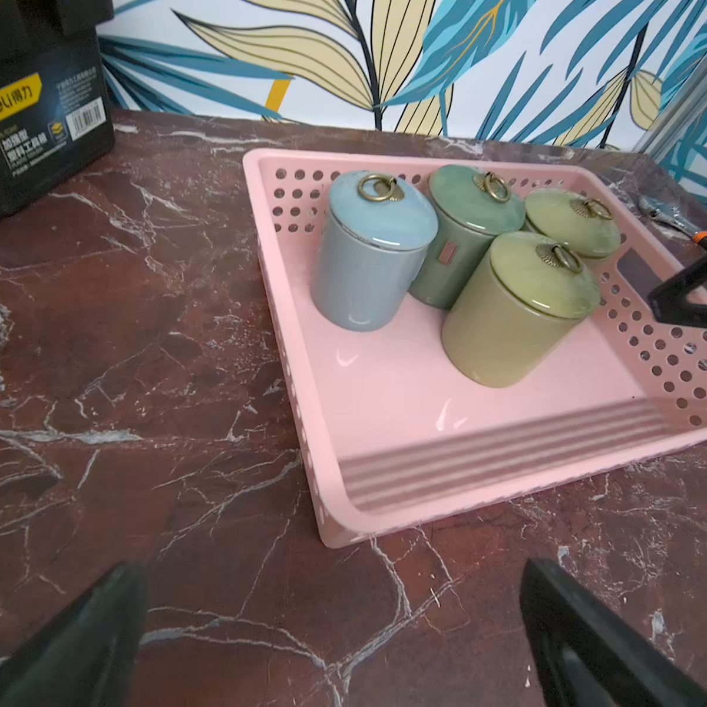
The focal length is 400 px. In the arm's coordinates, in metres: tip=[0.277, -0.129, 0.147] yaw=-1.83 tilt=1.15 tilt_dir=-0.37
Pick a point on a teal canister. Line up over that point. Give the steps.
Teal canister: pixel (472, 199)
Where the gripper would land: (268, 633)
Offset right in the image: about 0.117 m
Offset up in the image: about 0.249 m
Image right, in the arm's axes = (cos(yaw), sin(yaw)) = (cos(-1.83), sin(-1.83)) = (-0.256, -0.967)
Image up, in the arm's axes = (-sin(yaw), cos(yaw)) = (0.967, -0.256)
Move = offset right * image right + offset up * image up = 0.117 * (-0.256, -0.967) + 0.249 * (0.967, -0.256) = (0.211, -0.177) m
Goal = tip + move = (0.277, -0.129) + (0.211, -0.177) = (0.488, -0.306) m
Length of the move = sqrt(0.211^2 + (-0.177)^2) = 0.275 m
Lined up to begin with (within 0.02 m)? 0.275 >= 0.02, so no
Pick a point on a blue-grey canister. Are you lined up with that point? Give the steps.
Blue-grey canister: pixel (370, 257)
Where the gripper would land: (268, 633)
Offset right in the image: about 0.040 m
Offset up in the image: about 0.189 m
Image right, in the arm's axes = (cos(yaw), sin(yaw)) = (cos(-1.83), sin(-1.83)) = (-0.256, -0.967)
Image up, in the arm's axes = (-sin(yaw), cos(yaw)) = (0.967, -0.256)
Move = offset right * image right + offset up * image up = 0.040 * (-0.256, -0.967) + 0.189 * (0.967, -0.256) = (0.173, -0.087) m
Goal = tip + move = (0.277, -0.129) + (0.173, -0.087) = (0.450, -0.216) m
Length of the move = sqrt(0.173^2 + (-0.087)^2) = 0.194 m
Lined up (within 0.02 m)? 0.194 >= 0.02, so no
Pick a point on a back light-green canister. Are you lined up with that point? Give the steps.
Back light-green canister: pixel (572, 222)
Where the gripper would land: (268, 633)
Offset right in the image: about 0.199 m
Offset up in the image: about 0.244 m
Image right, in the arm's axes = (cos(yaw), sin(yaw)) = (cos(-1.83), sin(-1.83)) = (-0.256, -0.967)
Image up, in the arm's axes = (-sin(yaw), cos(yaw)) = (0.967, -0.256)
Move = offset right * image right + offset up * image up = 0.199 * (-0.256, -0.967) + 0.244 * (0.967, -0.256) = (0.185, -0.255) m
Goal = tip + move = (0.277, -0.129) + (0.185, -0.255) = (0.462, -0.384) m
Length of the move = sqrt(0.185^2 + (-0.255)^2) = 0.315 m
Lined up (within 0.02 m)? 0.315 >= 0.02, so no
